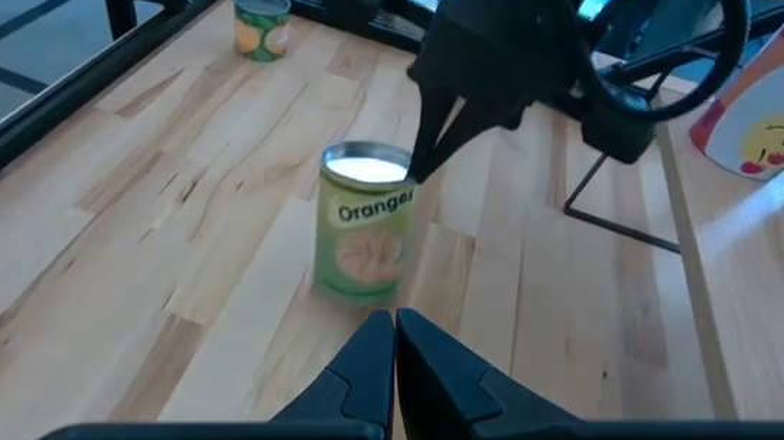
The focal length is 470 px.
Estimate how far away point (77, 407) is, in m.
0.290
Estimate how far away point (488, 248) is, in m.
0.434
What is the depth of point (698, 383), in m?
0.382
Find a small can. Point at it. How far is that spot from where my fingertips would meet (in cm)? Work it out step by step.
Where the fingertips would meet: at (392, 330), depth ≈ 11.0 cm
Small can: at (366, 199), depth ≈ 29.4 cm
Forward = object depth - fingertip depth = 29.4 - 11.0 = 18.4 cm
Right of the fingertips ≈ 0.0 cm
Down from the fingertips ≈ -5.0 cm
Straight-line distance = √(forward² + right² + down²) = √(18.4² + 0.0² + (-5.0)²) = 19.1 cm
